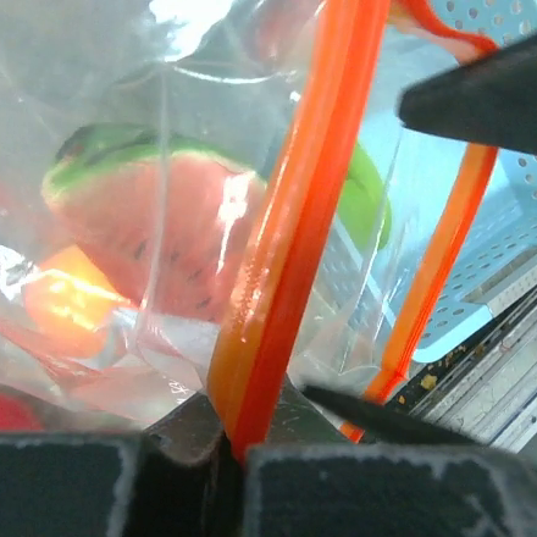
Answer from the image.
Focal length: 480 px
What is the distance between the camera and the orange ball? Give it in meters. Tell me briefly.
=> Around 0.298 m.
is the orange ball thinner than 0.04 m across
(yes/no)
=> No
